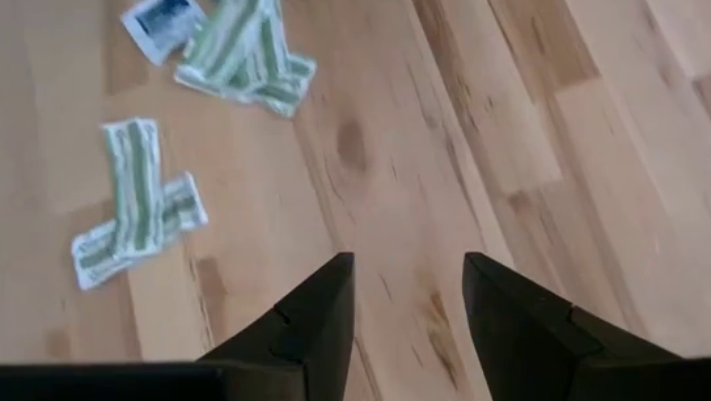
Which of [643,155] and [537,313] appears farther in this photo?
[643,155]

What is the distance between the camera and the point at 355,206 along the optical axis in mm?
253

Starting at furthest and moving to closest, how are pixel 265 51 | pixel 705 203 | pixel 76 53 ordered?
pixel 76 53 → pixel 265 51 → pixel 705 203

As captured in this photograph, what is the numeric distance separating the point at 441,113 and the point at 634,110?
0.11 metres

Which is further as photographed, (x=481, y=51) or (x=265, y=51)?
(x=265, y=51)

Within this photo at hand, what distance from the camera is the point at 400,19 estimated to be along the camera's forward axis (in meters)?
0.27

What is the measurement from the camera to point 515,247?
0.772 ft

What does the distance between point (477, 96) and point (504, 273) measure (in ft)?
0.61

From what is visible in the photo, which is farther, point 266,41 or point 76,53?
point 76,53

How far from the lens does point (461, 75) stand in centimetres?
25.8

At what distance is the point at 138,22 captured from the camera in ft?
0.98

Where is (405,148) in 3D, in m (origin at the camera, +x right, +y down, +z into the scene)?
(0.030, -0.031, 0.255)

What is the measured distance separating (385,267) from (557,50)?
0.17m

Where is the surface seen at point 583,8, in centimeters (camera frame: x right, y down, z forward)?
(14.0, -11.8, 25.4)

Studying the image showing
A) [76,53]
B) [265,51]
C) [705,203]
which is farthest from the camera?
[76,53]

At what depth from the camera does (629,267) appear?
0.22 metres

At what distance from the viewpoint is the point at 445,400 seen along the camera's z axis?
227 millimetres

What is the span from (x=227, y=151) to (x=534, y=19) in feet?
0.69

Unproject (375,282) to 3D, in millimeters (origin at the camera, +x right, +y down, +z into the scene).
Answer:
(11, 47, 244)

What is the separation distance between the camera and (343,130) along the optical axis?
26.3 centimetres

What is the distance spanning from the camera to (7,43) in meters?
0.31

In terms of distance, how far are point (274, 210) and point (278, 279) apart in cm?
4.1

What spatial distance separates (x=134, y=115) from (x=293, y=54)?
0.11 meters
